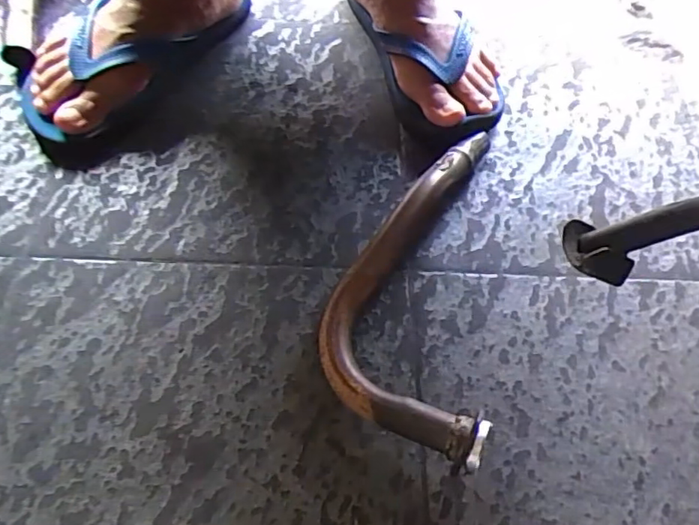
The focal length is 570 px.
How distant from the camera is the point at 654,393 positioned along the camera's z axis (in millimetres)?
426

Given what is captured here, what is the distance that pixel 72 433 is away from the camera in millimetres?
383

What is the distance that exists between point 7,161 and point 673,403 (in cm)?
56.8

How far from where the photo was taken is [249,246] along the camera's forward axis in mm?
463

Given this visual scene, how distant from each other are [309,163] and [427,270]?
143 millimetres

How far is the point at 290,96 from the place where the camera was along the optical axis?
1.800ft

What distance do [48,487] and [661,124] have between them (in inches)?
23.92

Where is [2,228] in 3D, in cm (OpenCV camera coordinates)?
(-27.7, -2.7, 45.9)

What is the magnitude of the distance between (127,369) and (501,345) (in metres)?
0.275

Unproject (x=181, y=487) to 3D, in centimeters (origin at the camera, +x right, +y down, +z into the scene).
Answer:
(-10.8, 14.4, 36.9)

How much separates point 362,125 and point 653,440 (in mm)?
351

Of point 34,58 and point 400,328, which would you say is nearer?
point 400,328

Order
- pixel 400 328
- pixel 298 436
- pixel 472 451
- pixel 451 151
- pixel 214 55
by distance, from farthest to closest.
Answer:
pixel 214 55
pixel 451 151
pixel 400 328
pixel 298 436
pixel 472 451

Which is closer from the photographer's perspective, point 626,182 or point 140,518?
point 140,518

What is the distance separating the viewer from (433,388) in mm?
415

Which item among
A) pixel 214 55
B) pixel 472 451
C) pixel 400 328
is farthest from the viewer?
pixel 214 55

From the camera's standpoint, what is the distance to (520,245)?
483mm

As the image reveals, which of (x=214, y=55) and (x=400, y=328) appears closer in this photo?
(x=400, y=328)

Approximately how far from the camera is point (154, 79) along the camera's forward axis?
513 mm

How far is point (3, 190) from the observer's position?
18.76 inches

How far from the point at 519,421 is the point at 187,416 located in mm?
232

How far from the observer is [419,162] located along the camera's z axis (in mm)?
527

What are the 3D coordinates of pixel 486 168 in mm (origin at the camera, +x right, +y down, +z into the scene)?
(125, -86, 523)
